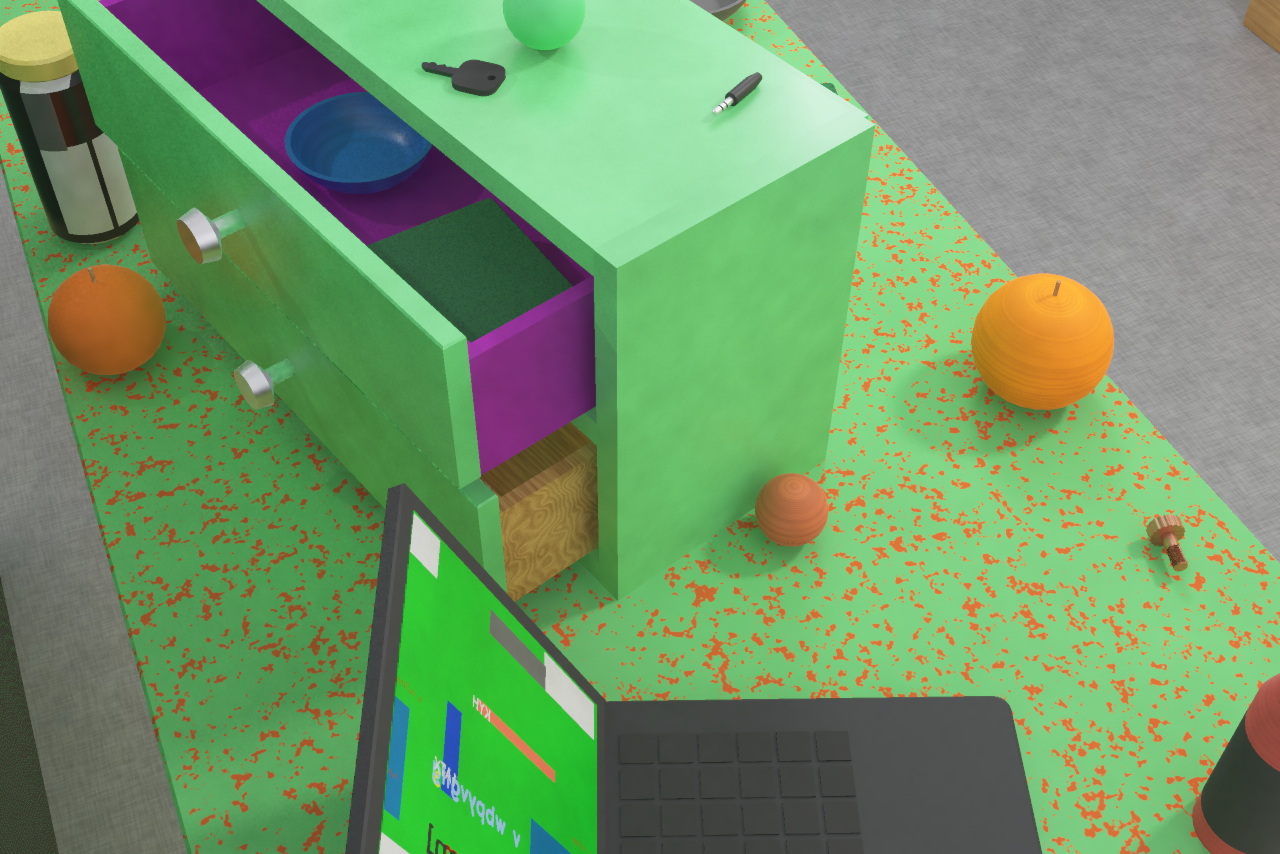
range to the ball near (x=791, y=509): 80.7 cm
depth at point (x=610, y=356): 67.9 cm
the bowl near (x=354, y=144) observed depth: 85.8 cm
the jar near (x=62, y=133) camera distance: 92.7 cm
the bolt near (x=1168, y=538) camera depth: 82.4 cm
